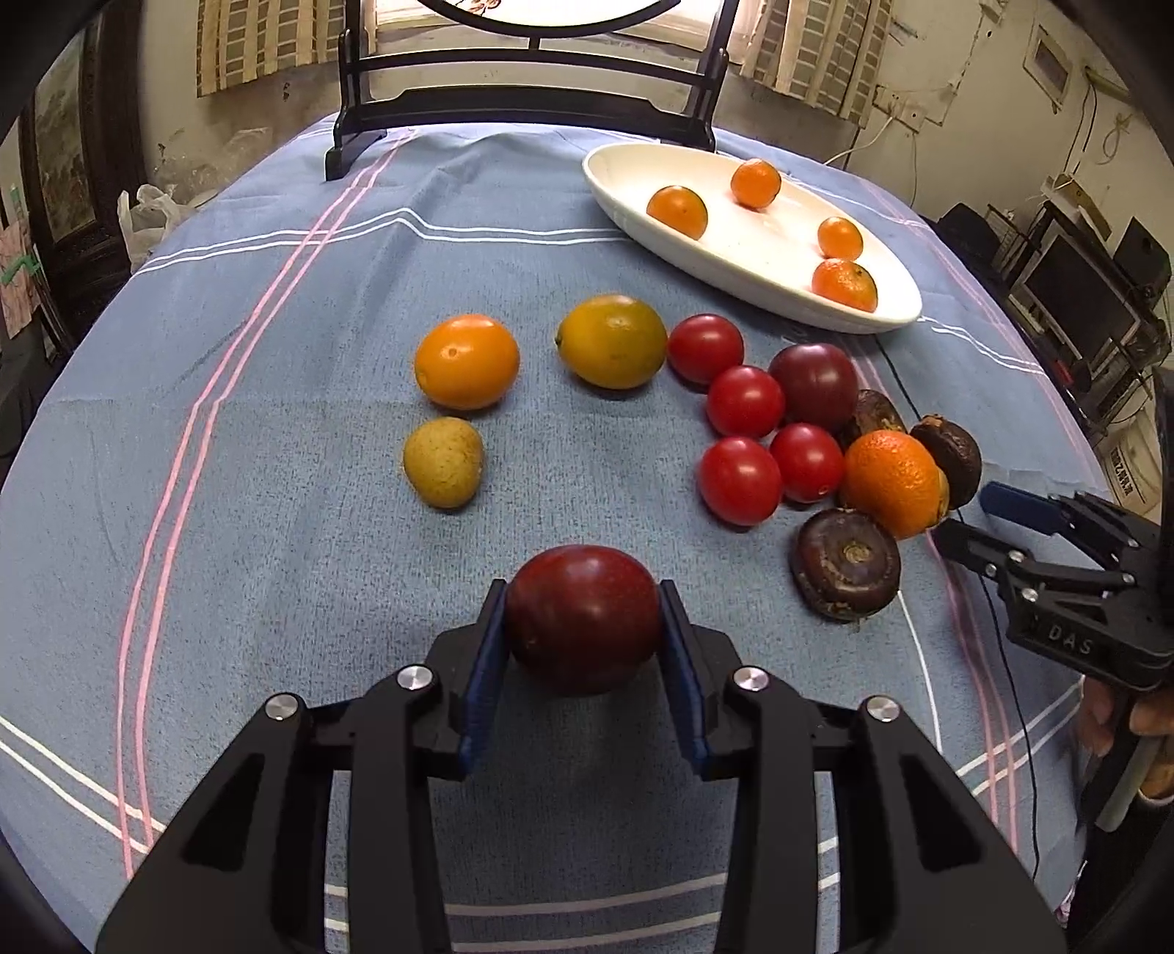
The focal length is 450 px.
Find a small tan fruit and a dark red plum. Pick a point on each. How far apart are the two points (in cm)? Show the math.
Small tan fruit: at (442, 463), depth ≈ 12.7 cm
Dark red plum: at (584, 630), depth ≈ 8.9 cm
Gap in the image plane ≈ 5.4 cm
Depth gap = 12.7 − 8.9 = 3.8 cm
Distance = √(gap in the image plane² + depth gap²) = √(5.4² + 3.8²) = 6.6 cm
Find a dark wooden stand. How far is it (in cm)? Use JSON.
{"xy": [528, 106], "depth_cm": 31.7}
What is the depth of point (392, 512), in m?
0.135
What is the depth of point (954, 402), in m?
0.224
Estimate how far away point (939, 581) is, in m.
0.151
